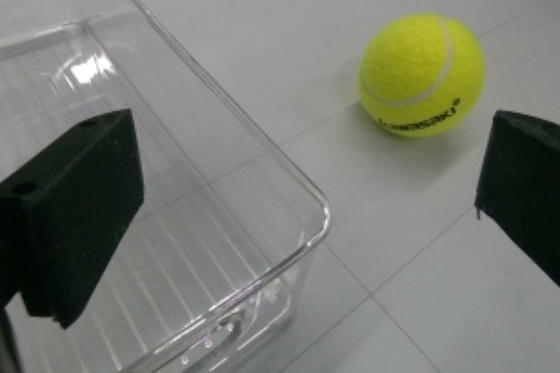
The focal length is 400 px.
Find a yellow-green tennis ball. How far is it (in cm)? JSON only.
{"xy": [420, 80], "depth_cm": 19.2}
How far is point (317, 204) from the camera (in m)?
0.114
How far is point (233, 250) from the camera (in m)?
0.180
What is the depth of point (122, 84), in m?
0.242
